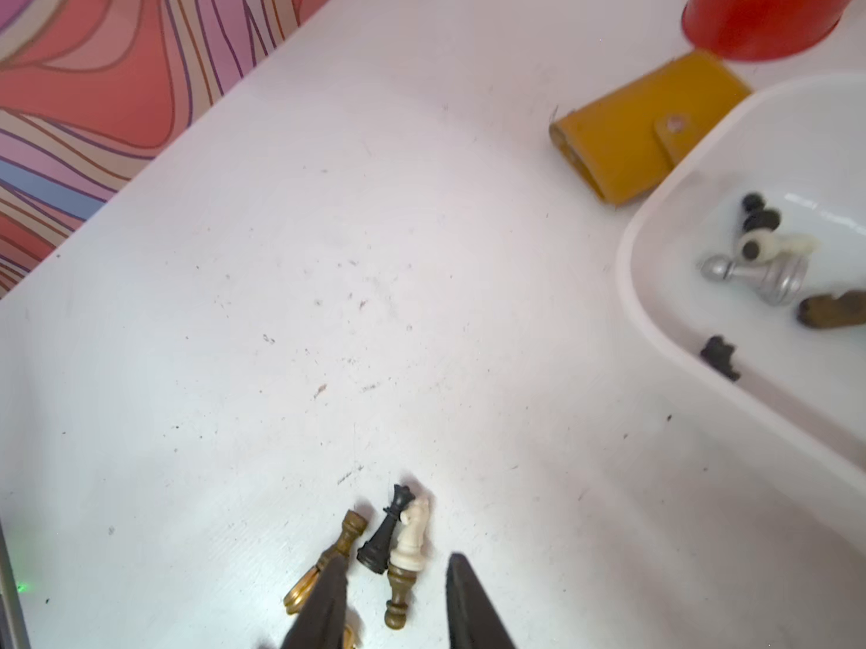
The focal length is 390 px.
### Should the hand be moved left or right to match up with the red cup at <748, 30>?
Right.

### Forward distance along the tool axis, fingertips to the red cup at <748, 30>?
27 centimeters.

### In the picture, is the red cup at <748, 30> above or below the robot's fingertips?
Above.

